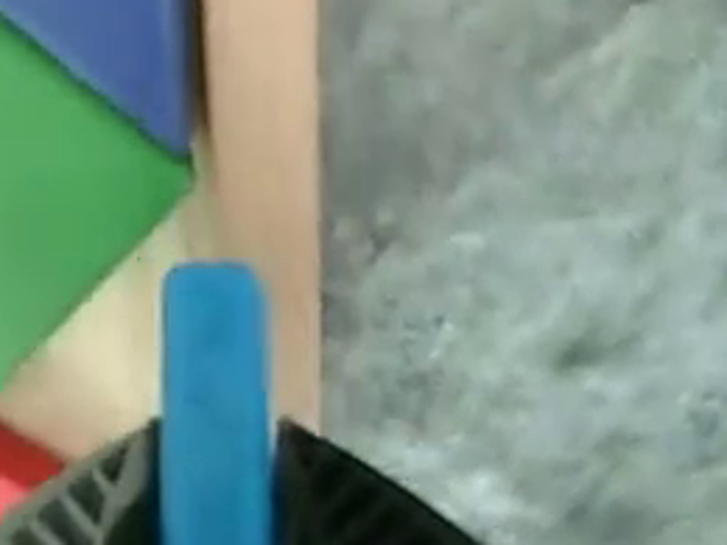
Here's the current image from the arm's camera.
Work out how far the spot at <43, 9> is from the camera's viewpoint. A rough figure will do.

About 10 centimetres.

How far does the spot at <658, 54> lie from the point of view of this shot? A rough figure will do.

About 12 centimetres.

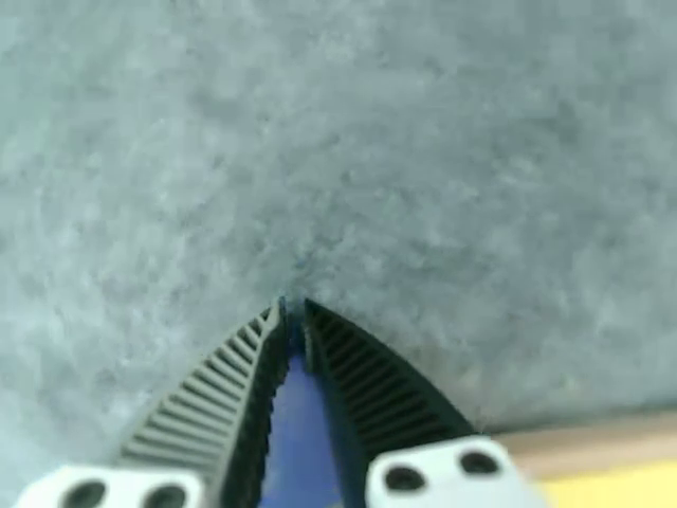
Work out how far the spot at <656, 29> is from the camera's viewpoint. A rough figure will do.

About 11 centimetres.

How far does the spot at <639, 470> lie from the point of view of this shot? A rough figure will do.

About 13 centimetres.

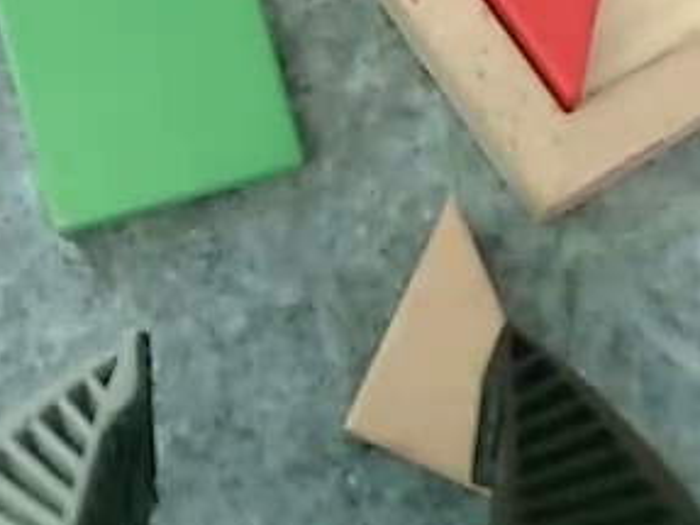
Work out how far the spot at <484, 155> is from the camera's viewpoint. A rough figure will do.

About 15 centimetres.

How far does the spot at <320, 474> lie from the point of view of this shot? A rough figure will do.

About 14 centimetres.

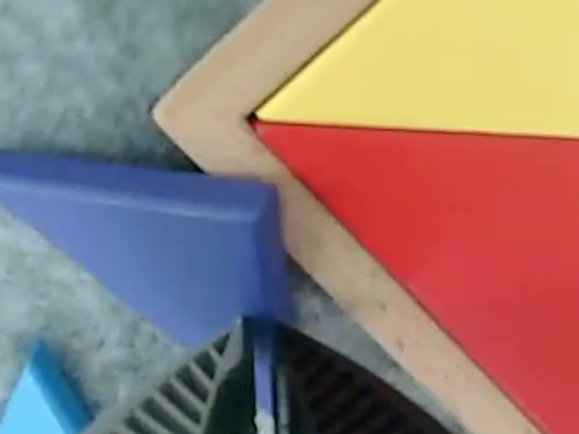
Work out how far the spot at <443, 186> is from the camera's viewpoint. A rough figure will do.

About 11 centimetres.

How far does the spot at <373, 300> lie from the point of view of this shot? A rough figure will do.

About 12 centimetres.

